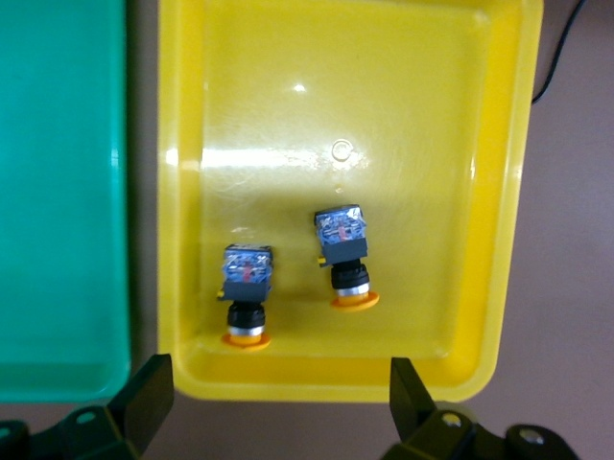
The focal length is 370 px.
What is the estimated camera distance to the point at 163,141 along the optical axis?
0.26m

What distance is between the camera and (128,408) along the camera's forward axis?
0.372 feet

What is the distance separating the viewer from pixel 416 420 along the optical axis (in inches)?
4.45

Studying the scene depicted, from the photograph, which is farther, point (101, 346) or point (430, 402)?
point (101, 346)

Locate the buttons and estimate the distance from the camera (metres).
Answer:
[246, 288], 0.277 metres

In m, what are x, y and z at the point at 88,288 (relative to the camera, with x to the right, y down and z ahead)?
(-0.178, 0.046, 0.297)

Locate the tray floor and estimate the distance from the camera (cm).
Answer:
(384, 114), 29.1 cm

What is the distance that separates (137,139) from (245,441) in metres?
0.27

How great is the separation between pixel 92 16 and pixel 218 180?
14.9 centimetres

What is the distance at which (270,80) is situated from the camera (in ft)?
0.93

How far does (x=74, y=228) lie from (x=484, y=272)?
32.6 centimetres

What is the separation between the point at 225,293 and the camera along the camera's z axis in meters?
0.28

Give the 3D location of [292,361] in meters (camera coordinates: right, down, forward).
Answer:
(-0.015, 0.109, 0.311)

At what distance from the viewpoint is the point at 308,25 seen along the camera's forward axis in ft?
0.91

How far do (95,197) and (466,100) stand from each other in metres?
0.30

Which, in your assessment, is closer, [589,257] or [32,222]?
[32,222]

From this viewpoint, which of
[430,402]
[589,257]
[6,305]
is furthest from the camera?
[589,257]

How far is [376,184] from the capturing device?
0.30 metres

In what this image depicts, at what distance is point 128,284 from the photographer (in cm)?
28.2
